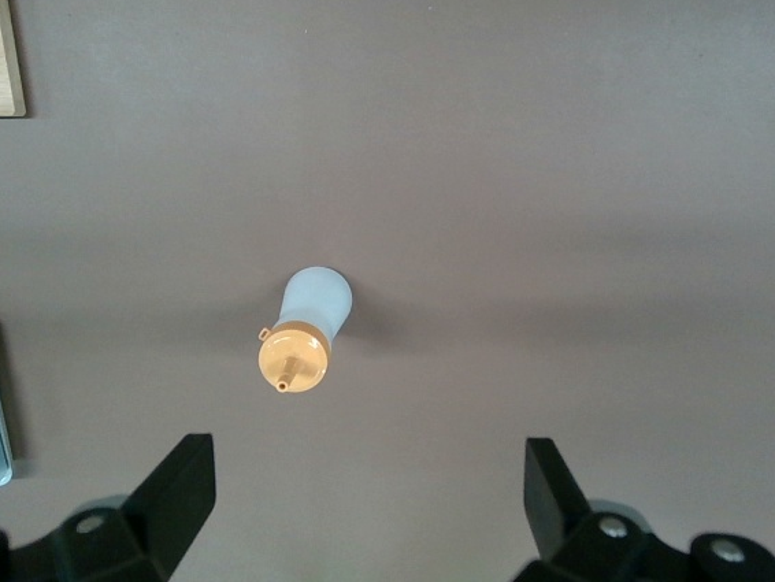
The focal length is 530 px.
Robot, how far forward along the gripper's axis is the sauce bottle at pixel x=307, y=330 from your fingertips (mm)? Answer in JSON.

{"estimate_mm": 242}

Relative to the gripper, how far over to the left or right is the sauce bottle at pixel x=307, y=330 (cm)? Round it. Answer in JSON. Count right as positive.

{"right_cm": -6}

